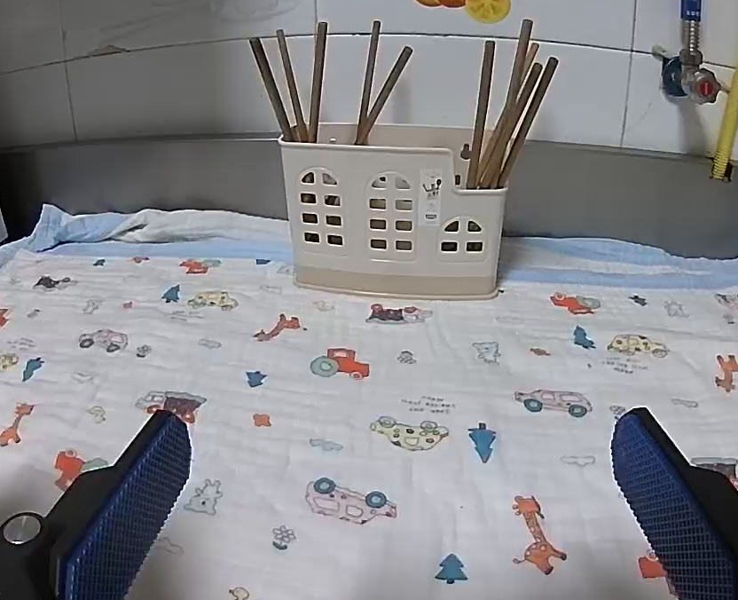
depth to point [1, 89]	584mm
closest to lens, point [491, 510] or point [204, 133]	Point [491, 510]
camera range gap point [357, 391] over point [74, 552]	328mm
depth at point [277, 140]	554mm
point [349, 319] depth (from camera)	471mm
measured distance point [277, 140] to point [491, 510]	422mm
point-to-point distance point [1, 89]–point [349, 319]	585mm
